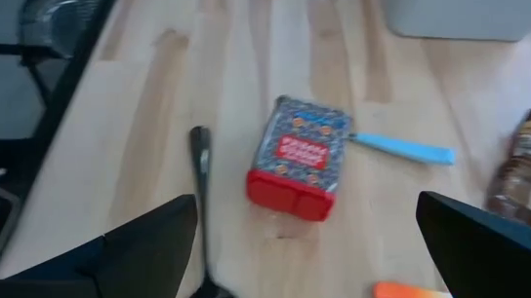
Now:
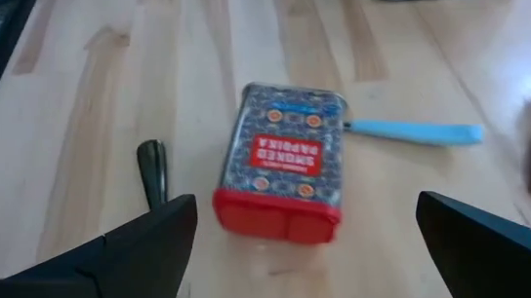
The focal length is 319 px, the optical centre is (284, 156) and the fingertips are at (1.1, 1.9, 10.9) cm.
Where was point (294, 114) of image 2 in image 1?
[312, 123]
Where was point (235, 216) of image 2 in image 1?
[260, 190]
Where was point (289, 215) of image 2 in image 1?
[298, 195]
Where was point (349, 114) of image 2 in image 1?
[355, 127]
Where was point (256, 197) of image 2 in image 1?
[277, 178]
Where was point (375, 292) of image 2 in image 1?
[351, 262]
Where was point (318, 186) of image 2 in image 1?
[322, 178]
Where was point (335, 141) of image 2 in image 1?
[339, 147]
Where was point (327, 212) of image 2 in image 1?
[325, 197]
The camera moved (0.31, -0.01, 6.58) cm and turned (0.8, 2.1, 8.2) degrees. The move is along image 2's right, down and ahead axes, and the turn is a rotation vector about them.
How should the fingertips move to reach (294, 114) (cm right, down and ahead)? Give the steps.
Match in image 1: (312, 123)
Lens distortion: small
With the camera's turn undone = (312, 123) rotated by (-0.8, -2.1, -8.2) degrees = (296, 125)
Shift in y = 125 - 114 = 11 px
Pixels from centre = 125 - 156 = -31 px
Depth = (focal length * move down - pixels from centre * move ahead) / shift = (319 * (-0.01) - (-31) * 6.58) / 11 = (-3.19 - (-203.98)) / 11 = 200.79 / 11 = 18.3 cm
Right of the camera = (x - centre x) * depth / focal length = (294 - 284) * 18.3 / 319 = 0.6 cm
Down from the camera = (y - centre y) * depth / focal length = (114 - 156) * 18.3 / 319 = -2.4 cm
From the fingertips = (right, down, depth) - fingertips = (0.6, -2.4, 18.3) - (1.1, 1.9, 10.9) = (-0.5, -4.3, 7.4) cm
Between the fingers? no
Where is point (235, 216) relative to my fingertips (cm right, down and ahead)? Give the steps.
Match in image 1: (260, 190)
Lens distortion: small
With the camera's turn undone = (260, 190) rotated by (-0.8, -2.1, -8.2) degrees = (254, 199)
Shift in x = 254 - 235 = 19 px
Pixels from centre = 254 - 284 = -30 px
Depth = (focal length * move right - pixels from centre * move ahead) / shift = (319 * 0.31 - (-30) * 6.58) / 19 = (98.89 - (-197.4)) / 19 = 296.29 / 19 = 15.6 cm
Right of the camera = (x - centre x) * depth / focal length = (235 - 284) * 15.6 / 319 = -2.4 cm
Down from the camera = (y - centre y) * depth / focal length = (216 - 156) * 15.6 / 319 = 2.9 cm
From the fingertips = (right, down, depth) - fingertips = (-2.4, 2.9, 15.6) - (1.1, 1.9, 10.9) = (-3.5, 1.0, 4.7) cm
Between the fingers? no
